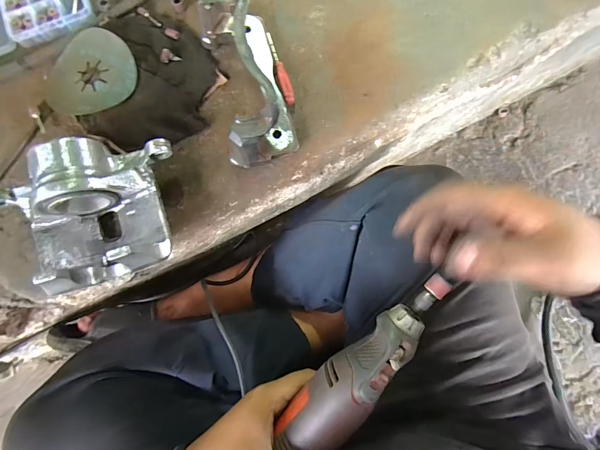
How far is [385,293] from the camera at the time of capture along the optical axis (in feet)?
1.072

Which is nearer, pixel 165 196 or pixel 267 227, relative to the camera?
pixel 165 196

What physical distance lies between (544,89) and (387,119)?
0.471 metres

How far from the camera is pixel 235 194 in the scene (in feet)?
1.202

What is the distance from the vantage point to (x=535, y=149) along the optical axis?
23.45 inches

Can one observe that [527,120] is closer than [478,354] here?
No

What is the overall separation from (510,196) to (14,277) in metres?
0.464

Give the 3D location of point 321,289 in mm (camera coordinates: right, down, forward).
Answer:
(27, 78, 392)

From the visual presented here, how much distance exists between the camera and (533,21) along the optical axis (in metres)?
0.384

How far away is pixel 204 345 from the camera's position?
37.7cm

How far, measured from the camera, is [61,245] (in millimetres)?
334

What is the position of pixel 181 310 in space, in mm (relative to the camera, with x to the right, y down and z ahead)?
(-176, 128, 493)

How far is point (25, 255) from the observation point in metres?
0.356

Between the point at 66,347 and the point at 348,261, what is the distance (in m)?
0.390

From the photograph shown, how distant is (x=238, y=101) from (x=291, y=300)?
0.846ft

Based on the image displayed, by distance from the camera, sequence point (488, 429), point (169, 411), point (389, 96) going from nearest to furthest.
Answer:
point (488, 429) < point (169, 411) < point (389, 96)

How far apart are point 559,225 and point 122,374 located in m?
0.382

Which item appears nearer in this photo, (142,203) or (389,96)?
(142,203)

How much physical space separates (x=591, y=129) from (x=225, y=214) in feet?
2.323

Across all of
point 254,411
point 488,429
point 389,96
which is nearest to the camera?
point 254,411

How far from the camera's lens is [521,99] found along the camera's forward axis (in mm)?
616

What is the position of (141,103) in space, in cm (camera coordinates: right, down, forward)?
(-18.2, -14.0, 38.1)

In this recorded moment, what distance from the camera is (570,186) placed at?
578mm
